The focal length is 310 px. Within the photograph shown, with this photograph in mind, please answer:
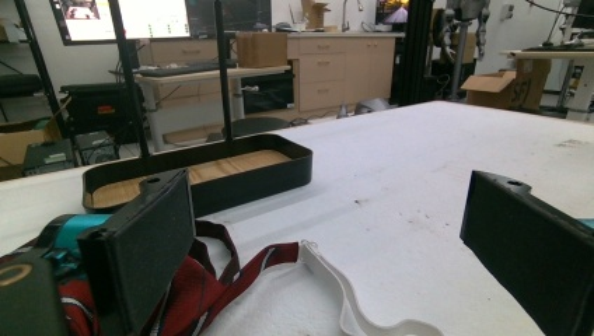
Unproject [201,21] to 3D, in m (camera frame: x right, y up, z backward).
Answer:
(-0.540, 0.823, -1.698)

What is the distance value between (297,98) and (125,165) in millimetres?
2741

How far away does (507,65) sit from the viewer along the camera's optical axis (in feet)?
11.23

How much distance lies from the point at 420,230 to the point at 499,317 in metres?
0.08

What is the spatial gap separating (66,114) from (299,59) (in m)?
1.93

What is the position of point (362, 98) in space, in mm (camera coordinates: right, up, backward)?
(727, 779, -3411)

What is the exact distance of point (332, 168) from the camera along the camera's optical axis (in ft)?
1.13

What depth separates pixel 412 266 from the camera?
0.19 m

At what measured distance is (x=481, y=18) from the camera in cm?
306.4

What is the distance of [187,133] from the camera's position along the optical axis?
8.006 feet

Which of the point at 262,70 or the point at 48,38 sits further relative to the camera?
the point at 48,38

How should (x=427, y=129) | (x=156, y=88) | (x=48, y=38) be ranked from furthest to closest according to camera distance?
(x=48, y=38), (x=156, y=88), (x=427, y=129)

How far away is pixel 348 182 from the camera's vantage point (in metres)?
0.31

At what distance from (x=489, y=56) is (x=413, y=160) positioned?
399.4 cm

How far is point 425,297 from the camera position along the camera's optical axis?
0.558 feet

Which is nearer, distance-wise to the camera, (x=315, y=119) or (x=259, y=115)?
(x=259, y=115)

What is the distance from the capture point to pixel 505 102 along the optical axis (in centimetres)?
200.4

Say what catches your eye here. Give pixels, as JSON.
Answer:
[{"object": "white band", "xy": [350, 300]}]
